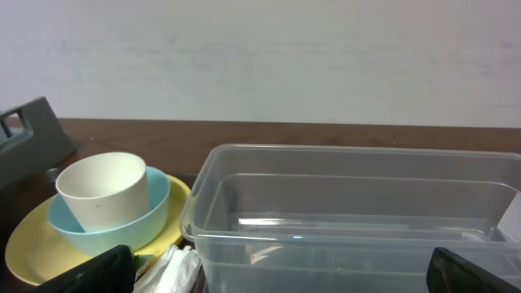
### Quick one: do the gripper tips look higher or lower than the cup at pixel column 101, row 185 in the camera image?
lower

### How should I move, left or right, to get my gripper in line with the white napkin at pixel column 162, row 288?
left

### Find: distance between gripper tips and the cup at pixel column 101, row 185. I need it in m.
about 0.279 metres

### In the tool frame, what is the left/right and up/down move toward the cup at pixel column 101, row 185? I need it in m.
left 0.183 metres; down 0.076 metres

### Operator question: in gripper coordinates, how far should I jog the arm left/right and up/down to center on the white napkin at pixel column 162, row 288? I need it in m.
left 0.097 metres; down 0.128 metres

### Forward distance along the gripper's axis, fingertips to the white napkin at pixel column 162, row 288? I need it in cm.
about 11.1 centimetres

